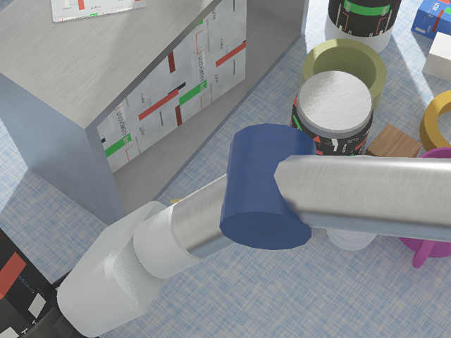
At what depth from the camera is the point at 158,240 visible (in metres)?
0.466

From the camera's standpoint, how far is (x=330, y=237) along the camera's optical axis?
0.730 meters

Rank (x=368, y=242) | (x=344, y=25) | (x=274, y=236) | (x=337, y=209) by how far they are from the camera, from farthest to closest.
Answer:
1. (x=344, y=25)
2. (x=368, y=242)
3. (x=274, y=236)
4. (x=337, y=209)

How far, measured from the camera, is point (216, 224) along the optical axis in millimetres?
442

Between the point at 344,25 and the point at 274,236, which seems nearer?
the point at 274,236

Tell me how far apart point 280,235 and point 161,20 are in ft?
0.866

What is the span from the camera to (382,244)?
0.730m

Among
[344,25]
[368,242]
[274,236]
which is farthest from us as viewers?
[344,25]

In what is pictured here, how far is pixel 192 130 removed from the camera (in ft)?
2.602

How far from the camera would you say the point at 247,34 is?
34.08 inches

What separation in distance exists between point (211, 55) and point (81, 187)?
20.4 cm

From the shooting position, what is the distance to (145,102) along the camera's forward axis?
0.709m

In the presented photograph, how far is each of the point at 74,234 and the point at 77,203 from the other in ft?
0.129

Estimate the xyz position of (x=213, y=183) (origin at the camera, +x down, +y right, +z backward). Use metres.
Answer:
(0.010, -0.008, -0.452)

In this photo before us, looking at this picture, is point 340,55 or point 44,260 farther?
point 340,55

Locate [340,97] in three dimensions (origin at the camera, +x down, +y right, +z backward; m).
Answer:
(-0.072, 0.115, -0.657)

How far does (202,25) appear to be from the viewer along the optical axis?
684mm

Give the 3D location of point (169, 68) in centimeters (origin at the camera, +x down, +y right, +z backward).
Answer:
(-10.6, -5.9, -69.6)

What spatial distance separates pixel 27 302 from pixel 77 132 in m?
0.151

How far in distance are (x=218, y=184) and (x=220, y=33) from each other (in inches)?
12.34

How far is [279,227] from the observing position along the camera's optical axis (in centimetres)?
42.0

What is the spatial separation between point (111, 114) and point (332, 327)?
0.320m

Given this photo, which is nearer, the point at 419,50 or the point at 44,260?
the point at 44,260
